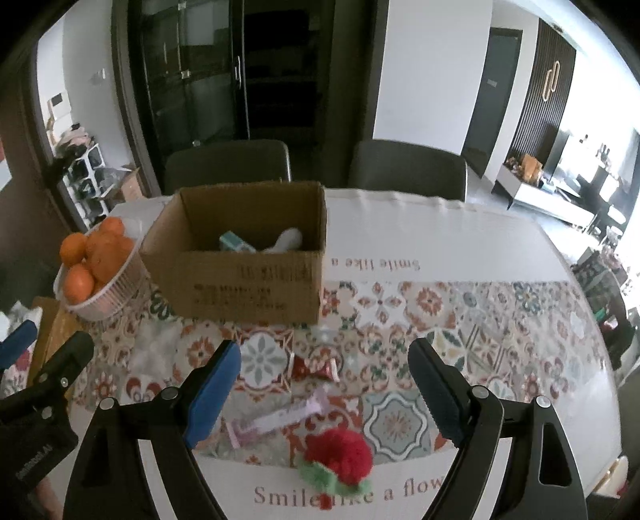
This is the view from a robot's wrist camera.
### Ranking the spot at (x=390, y=185) and the spot at (x=216, y=124) by distance from the camera, which comes out farther?
A. the spot at (x=216, y=124)
B. the spot at (x=390, y=185)
A. the spot at (x=216, y=124)

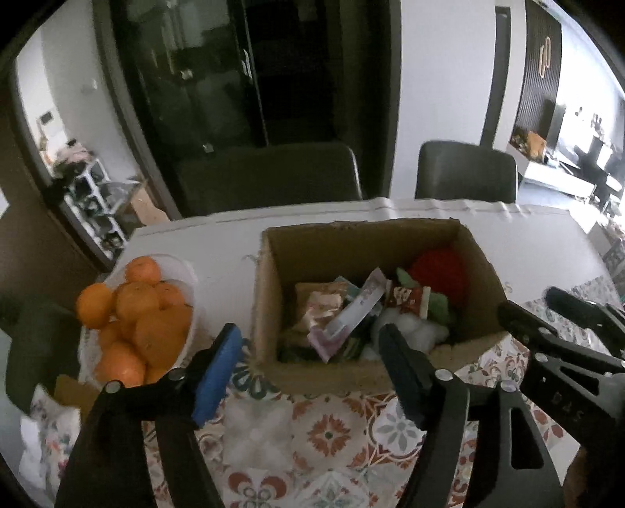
### Ranking the spot at (x=161, y=308) and the spot at (x=217, y=131) by distance from the camera, which comes out farther?
A. the spot at (x=217, y=131)
B. the spot at (x=161, y=308)
A. the spot at (x=217, y=131)

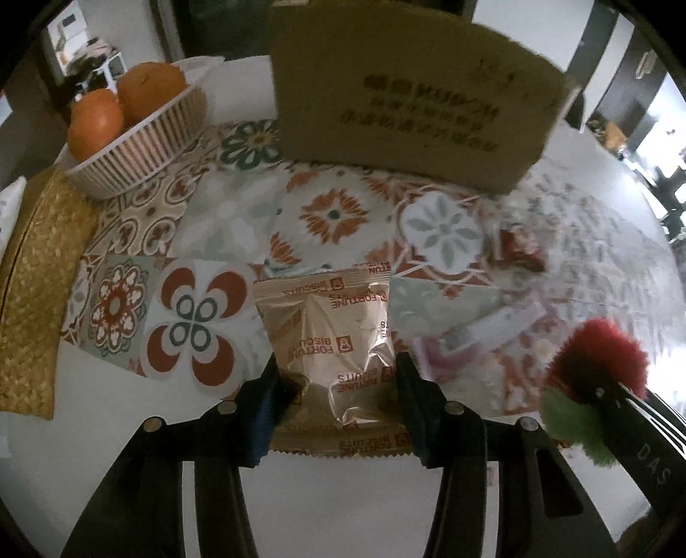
### Ranking the spot at (x=377, y=319) and the spot at (x=556, y=203) by distance from the camera, which comes out farther?
A. the spot at (x=556, y=203)
B. the spot at (x=377, y=319)
A. the spot at (x=556, y=203)

